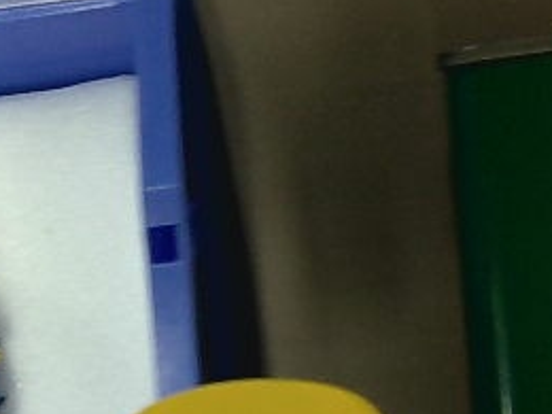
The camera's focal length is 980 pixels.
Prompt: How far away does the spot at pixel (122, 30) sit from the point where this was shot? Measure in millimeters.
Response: 343

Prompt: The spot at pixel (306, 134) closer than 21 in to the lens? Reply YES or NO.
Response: YES

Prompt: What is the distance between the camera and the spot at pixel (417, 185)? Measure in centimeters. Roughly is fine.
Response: 41

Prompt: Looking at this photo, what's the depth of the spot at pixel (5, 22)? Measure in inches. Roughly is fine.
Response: 13

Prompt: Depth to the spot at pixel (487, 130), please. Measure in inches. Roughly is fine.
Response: 13

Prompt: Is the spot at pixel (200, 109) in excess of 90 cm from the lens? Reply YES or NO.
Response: NO

